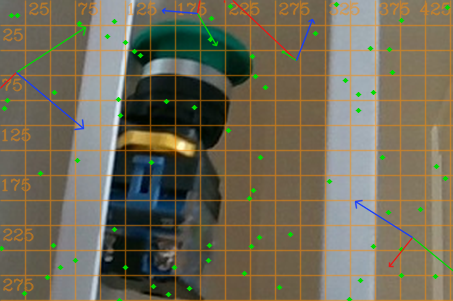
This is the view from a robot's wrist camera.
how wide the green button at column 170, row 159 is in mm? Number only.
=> 28
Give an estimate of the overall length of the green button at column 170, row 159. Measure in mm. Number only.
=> 78
